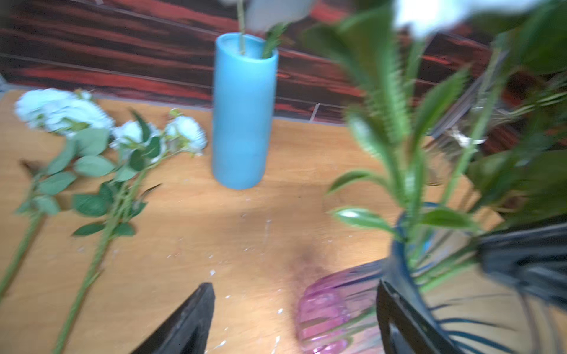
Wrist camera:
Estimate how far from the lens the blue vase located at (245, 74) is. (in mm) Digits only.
229

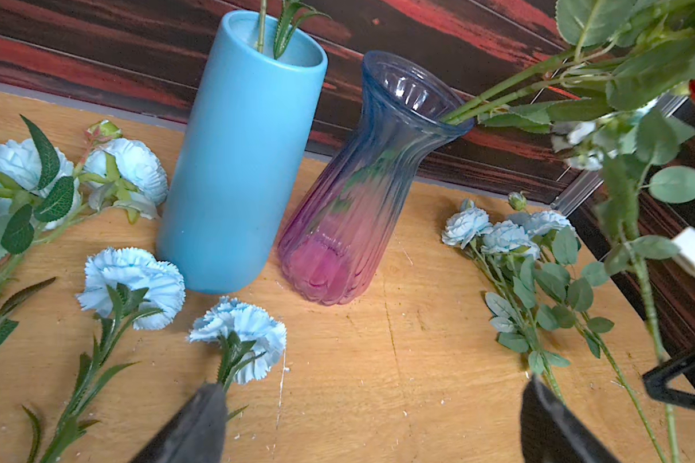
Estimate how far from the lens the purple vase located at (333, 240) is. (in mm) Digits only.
342

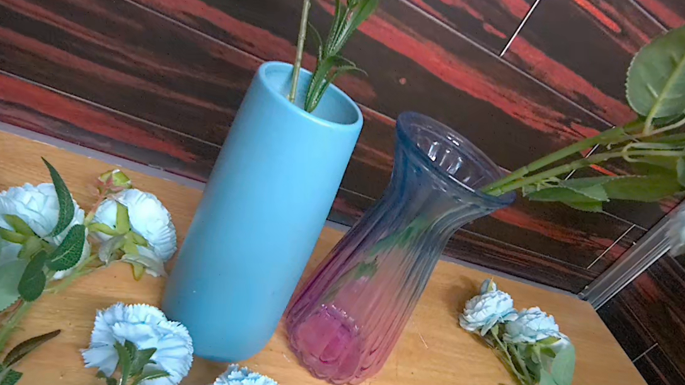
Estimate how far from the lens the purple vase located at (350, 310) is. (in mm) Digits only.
347

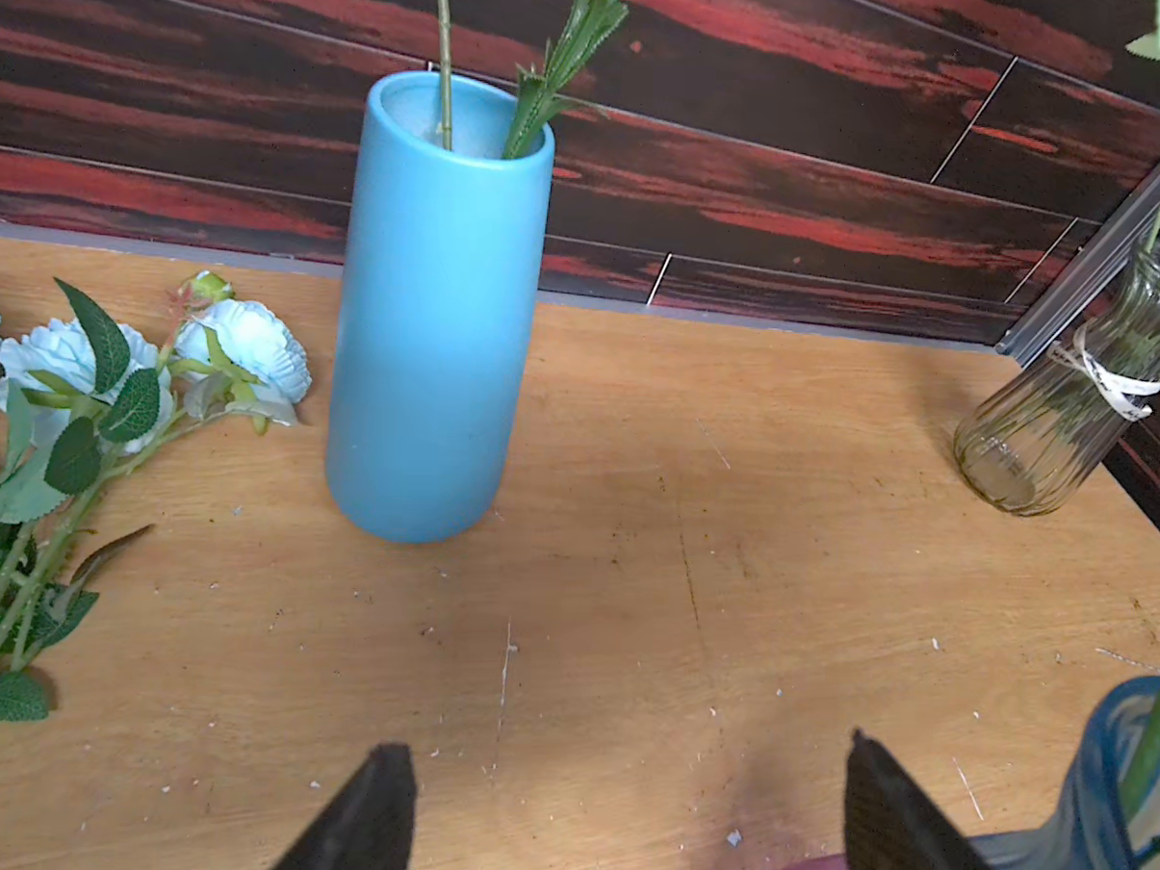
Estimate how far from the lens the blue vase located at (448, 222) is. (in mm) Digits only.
245

